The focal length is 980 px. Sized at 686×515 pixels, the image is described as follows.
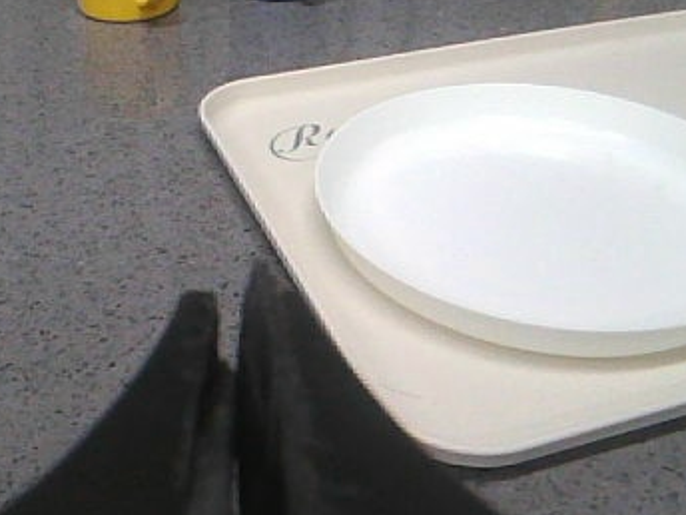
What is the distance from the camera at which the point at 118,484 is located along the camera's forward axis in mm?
77

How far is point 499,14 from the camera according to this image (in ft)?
2.036

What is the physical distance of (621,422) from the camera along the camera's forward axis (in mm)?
316

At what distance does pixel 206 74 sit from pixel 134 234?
16.3 centimetres

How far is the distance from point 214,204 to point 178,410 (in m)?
0.341

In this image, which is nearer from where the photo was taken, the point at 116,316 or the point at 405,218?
the point at 116,316

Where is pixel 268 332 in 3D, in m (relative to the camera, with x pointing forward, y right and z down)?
(0.108, -0.008, 0.008)

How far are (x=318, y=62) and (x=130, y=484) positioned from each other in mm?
495

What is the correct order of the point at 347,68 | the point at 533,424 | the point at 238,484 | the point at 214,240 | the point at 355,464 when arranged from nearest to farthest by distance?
the point at 355,464, the point at 238,484, the point at 533,424, the point at 214,240, the point at 347,68

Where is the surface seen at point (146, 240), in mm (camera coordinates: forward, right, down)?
(403, -81, -7)

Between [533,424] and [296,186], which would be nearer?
[533,424]

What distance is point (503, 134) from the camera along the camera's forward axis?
0.473m

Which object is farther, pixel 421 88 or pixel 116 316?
pixel 421 88

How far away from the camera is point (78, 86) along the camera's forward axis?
523 mm

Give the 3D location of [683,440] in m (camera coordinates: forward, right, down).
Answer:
(0.325, 0.104, 0.055)

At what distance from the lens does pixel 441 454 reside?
1.008 feet

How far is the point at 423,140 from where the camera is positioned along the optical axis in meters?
0.464

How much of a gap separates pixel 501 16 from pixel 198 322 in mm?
544

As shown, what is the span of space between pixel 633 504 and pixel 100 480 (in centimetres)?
25.3

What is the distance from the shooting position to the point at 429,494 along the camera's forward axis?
7.9cm

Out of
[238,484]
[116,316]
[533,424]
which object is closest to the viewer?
[238,484]

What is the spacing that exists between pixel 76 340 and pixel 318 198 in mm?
109

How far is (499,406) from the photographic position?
1.085ft
